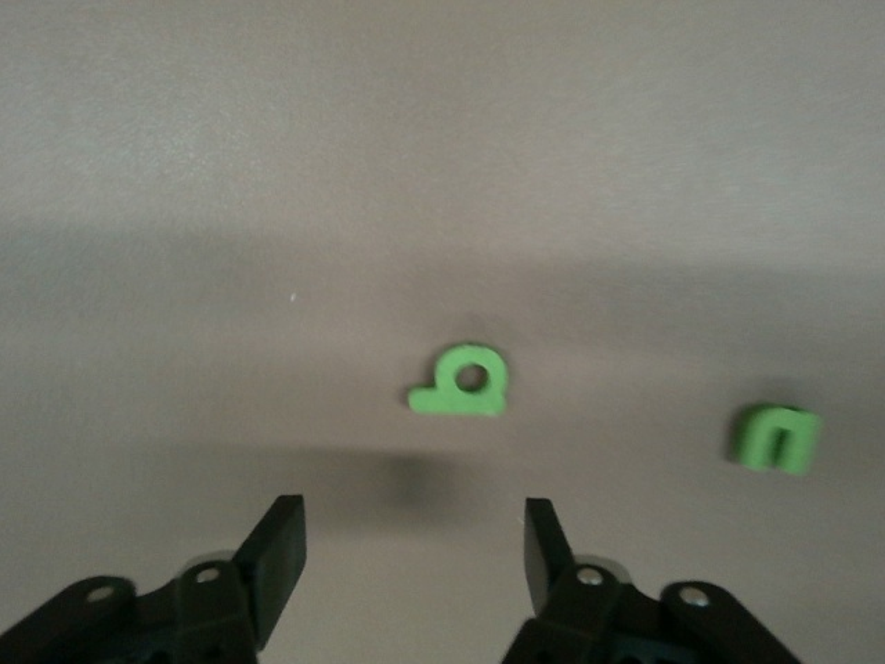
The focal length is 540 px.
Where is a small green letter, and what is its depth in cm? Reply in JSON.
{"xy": [447, 397], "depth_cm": 17.7}
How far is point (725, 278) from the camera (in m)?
0.182
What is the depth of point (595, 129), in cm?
17.1
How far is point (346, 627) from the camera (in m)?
0.202
